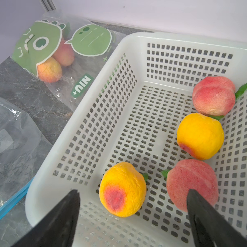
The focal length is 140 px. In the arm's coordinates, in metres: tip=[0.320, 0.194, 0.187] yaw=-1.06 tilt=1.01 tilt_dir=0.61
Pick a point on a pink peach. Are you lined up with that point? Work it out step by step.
Pink peach: pixel (192, 184)
Spot straight below the gripper: (148, 204)
Gap right in the picture ≈ 0.062 m
Gap up in the picture ≈ 0.021 m
Picture right, in the arm's axes = (cos(yaw), sin(yaw)) = (cos(-1.06), sin(-1.06)) = (0.489, -0.872)
Picture up, in the arm's axes = (-sin(yaw), cos(yaw)) = (0.872, 0.489)
Move = gap right * picture right + gap up * picture up = 0.062 * (0.489, -0.872) + 0.021 * (0.872, 0.489) = (0.049, -0.044) m
New position = tip + move = (0.320, 0.194) + (0.049, -0.044) = (0.369, 0.150) m
Length of the move = sqrt(0.049^2 + (-0.044)^2) = 0.066 m
Lined up (within 0.02 m)? 0.066 >= 0.02, so no
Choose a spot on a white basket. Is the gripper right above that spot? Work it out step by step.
White basket: pixel (44, 171)
Spot straight below the gripper: (148, 204)
Gap right in the picture ≈ -0.134 m
Gap up in the picture ≈ 0.036 m
Picture right, in the arm's axes = (cos(yaw), sin(yaw)) = (cos(-1.06), sin(-1.06)) = (0.489, -0.872)
Picture up, in the arm's axes = (-sin(yaw), cos(yaw)) = (0.872, 0.489)
Move = gap right * picture right + gap up * picture up = -0.134 * (0.489, -0.872) + 0.036 * (0.872, 0.489) = (-0.034, 0.134) m
New position = tip + move = (0.320, 0.194) + (-0.034, 0.134) = (0.286, 0.328) m
Length of the move = sqrt((-0.034)^2 + 0.134^2) = 0.138 m
Lined up (within 0.02 m)? 0.138 >= 0.02, so no
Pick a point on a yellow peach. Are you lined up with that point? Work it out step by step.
Yellow peach: pixel (122, 189)
Spot straight below the gripper: (148, 204)
Gap right in the picture ≈ -0.031 m
Gap up in the picture ≈ 0.016 m
Picture right, in the arm's axes = (cos(yaw), sin(yaw)) = (cos(-1.06), sin(-1.06)) = (0.489, -0.872)
Picture up, in the arm's axes = (-sin(yaw), cos(yaw)) = (0.872, 0.489)
Move = gap right * picture right + gap up * picture up = -0.031 * (0.489, -0.872) + 0.016 * (0.872, 0.489) = (-0.001, 0.035) m
New position = tip + move = (0.320, 0.194) + (-0.001, 0.035) = (0.319, 0.229) m
Length of the move = sqrt((-0.001)^2 + 0.035^2) = 0.035 m
Lined up (within 0.02 m)? 0.035 >= 0.02, so no
